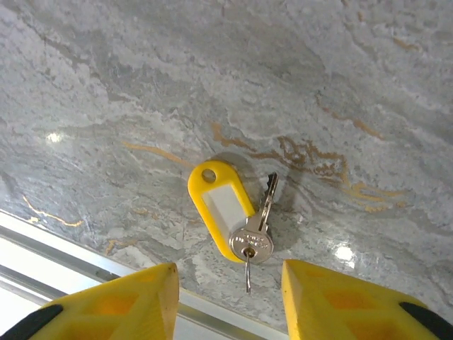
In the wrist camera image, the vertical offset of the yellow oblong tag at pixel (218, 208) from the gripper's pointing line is 0.6 centimetres up.
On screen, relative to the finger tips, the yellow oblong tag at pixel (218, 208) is higher.
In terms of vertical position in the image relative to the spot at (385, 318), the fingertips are further up.
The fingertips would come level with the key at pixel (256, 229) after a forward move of 2.6 centimetres.
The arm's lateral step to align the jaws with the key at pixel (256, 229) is 1.1 centimetres to the right.
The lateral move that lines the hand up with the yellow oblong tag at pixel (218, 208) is 0.5 centimetres to the left.
